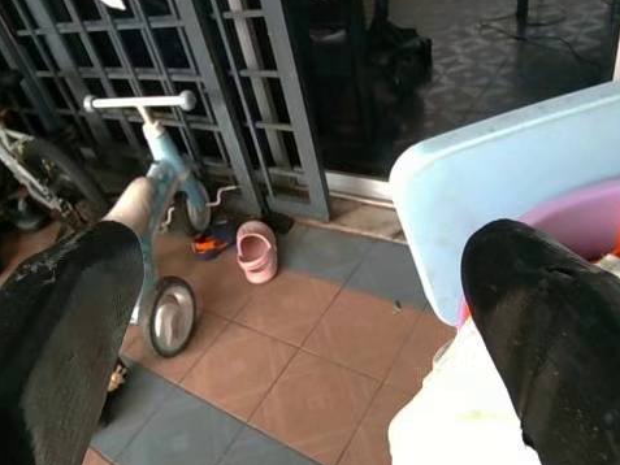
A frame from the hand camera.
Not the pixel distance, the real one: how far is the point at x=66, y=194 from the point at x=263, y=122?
around 0.568 meters
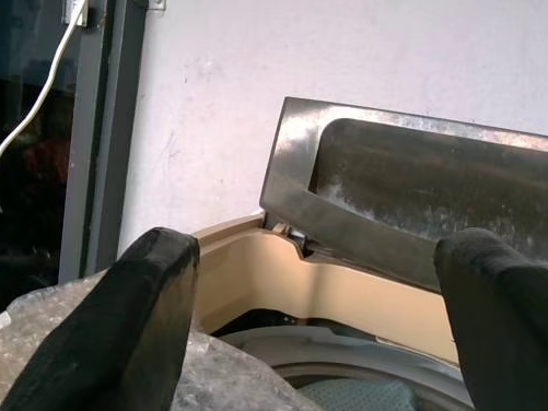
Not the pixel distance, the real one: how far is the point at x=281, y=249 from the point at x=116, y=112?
around 0.442 meters
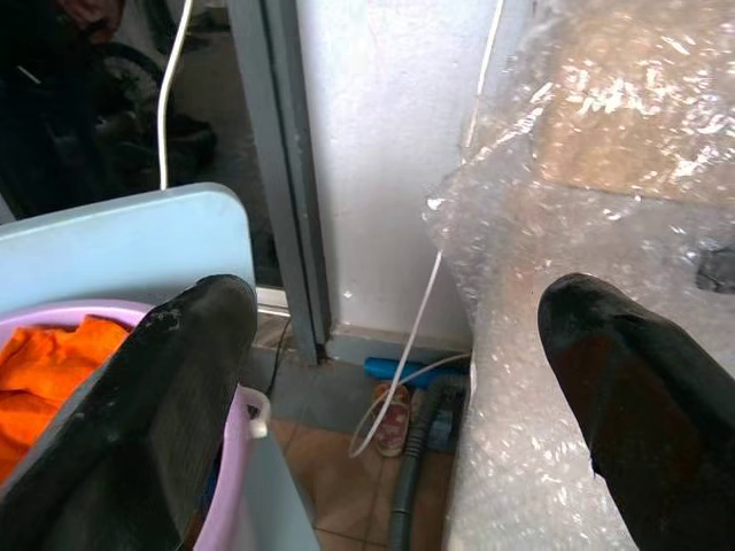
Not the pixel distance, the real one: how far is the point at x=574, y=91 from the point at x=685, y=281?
around 0.080 meters
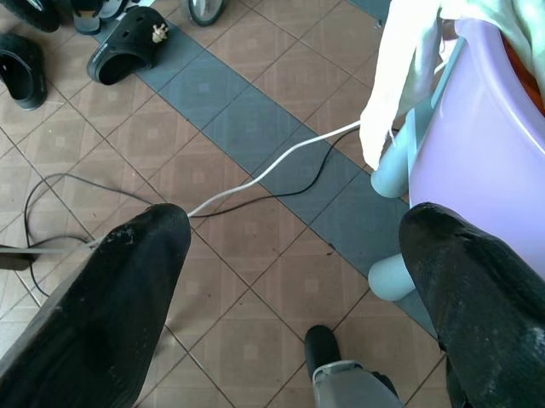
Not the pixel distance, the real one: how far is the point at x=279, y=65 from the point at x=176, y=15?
around 0.372 meters
